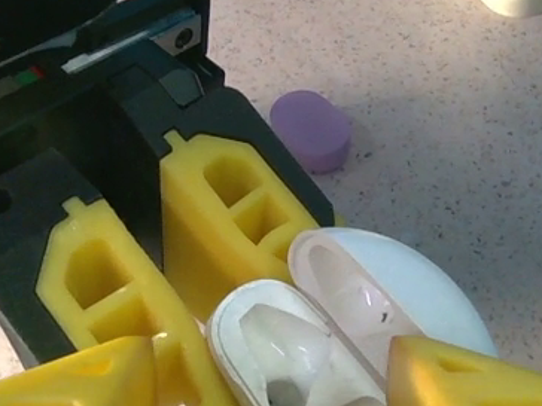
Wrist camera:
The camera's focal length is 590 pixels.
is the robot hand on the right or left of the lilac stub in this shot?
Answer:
Left
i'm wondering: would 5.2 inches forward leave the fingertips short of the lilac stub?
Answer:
Yes
